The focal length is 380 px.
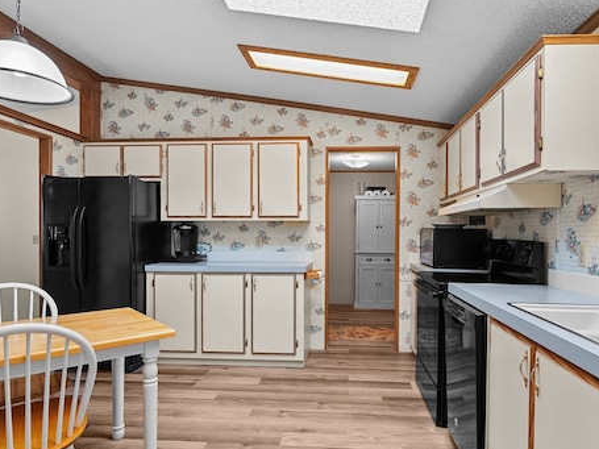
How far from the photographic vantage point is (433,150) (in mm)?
3900

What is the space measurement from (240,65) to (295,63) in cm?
50

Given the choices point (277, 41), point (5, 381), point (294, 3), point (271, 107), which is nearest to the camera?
point (5, 381)

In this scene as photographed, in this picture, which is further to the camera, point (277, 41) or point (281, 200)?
point (281, 200)

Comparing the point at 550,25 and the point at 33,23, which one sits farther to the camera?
the point at 33,23

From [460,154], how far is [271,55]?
1.69m

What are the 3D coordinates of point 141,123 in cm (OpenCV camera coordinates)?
(-167, -108, 428)

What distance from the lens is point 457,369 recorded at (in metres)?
1.97

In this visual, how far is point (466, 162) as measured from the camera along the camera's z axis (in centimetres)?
283

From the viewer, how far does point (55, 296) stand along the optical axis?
137 inches

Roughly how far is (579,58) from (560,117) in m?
0.29

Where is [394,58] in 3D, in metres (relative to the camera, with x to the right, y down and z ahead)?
(0.68, -1.16, 2.68)

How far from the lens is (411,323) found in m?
3.72

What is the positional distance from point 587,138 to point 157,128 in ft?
12.8

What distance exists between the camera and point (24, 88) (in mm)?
1874

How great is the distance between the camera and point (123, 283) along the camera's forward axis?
344 centimetres

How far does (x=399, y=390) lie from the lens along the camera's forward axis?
2847mm

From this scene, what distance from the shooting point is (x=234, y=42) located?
2925 millimetres

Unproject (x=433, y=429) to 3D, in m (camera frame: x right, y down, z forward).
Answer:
(0.84, 1.28, 2.24)

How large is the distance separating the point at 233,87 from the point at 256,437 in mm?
3138

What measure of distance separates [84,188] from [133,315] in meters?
1.88

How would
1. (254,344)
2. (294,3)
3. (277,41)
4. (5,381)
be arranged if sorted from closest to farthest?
(5,381)
(294,3)
(277,41)
(254,344)

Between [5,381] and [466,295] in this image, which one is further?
[466,295]
